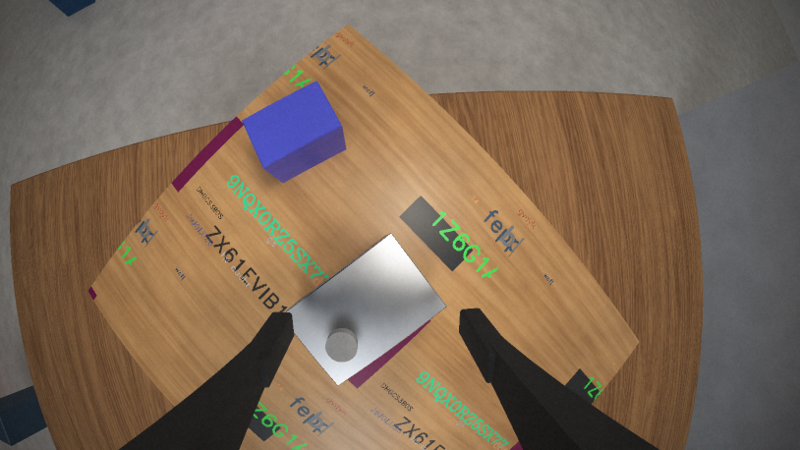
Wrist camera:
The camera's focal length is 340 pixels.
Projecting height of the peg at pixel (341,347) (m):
0.009 m
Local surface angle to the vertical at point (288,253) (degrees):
90°
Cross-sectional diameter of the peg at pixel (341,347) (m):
0.018 m
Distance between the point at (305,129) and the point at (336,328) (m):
0.119 m
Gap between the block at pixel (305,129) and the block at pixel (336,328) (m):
0.070 m
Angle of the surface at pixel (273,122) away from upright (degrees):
90°
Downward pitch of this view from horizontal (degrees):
83°
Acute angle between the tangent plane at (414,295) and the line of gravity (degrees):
90°
